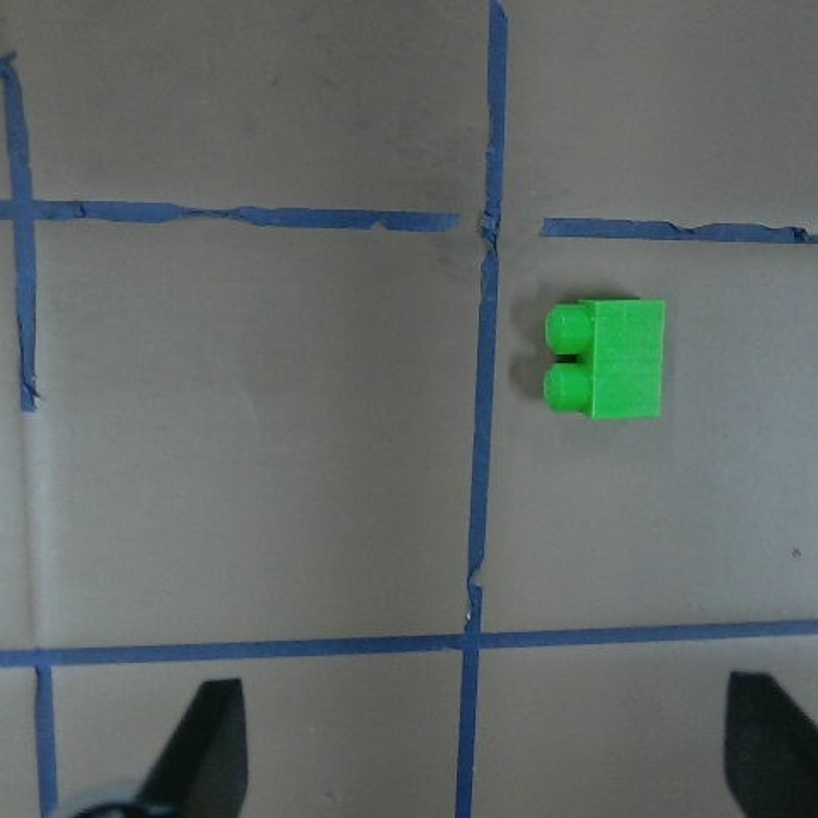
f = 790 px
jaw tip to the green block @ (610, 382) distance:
27.6 cm
